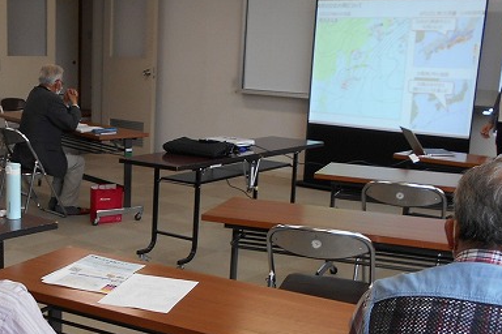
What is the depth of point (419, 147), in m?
4.762
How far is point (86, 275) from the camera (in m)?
2.389
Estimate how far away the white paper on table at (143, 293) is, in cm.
222.7
